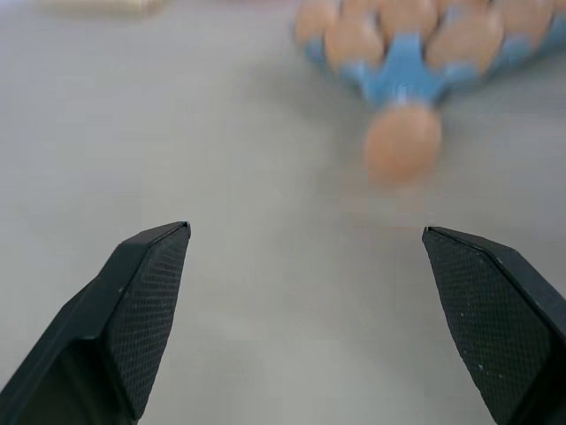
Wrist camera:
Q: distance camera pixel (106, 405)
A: About 6.2 cm.
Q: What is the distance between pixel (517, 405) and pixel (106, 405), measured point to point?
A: About 7.5 cm.
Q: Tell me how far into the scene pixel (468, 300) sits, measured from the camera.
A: About 8.0 cm.
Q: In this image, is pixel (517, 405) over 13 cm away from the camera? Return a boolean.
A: False
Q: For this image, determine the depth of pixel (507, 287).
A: About 6.6 cm.
